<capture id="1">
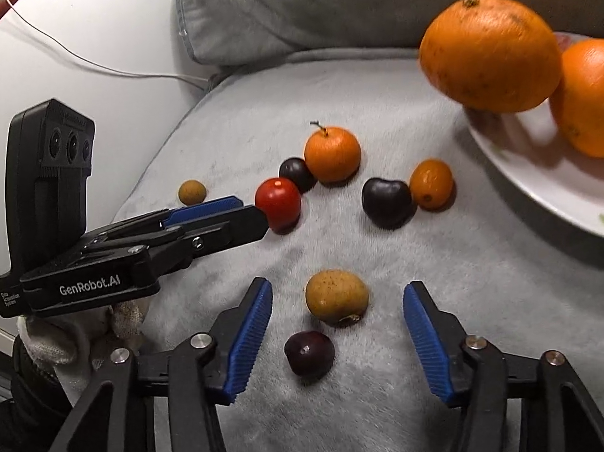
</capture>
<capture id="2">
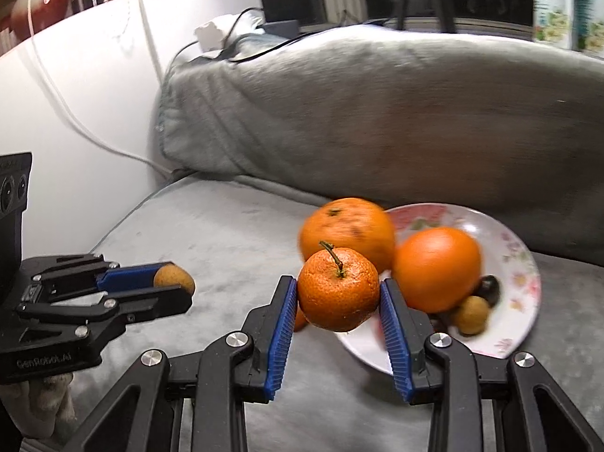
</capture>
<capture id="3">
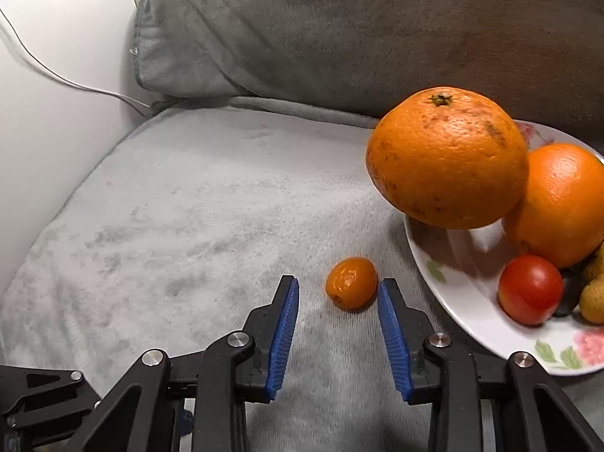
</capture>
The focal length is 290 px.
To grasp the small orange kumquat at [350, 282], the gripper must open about 28 millimeters.
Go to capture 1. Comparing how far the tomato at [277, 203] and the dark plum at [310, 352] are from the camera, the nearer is the dark plum.
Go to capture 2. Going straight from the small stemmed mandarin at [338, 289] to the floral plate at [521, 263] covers 186 millimeters.
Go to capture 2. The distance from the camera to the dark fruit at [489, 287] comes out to 196 millimeters.
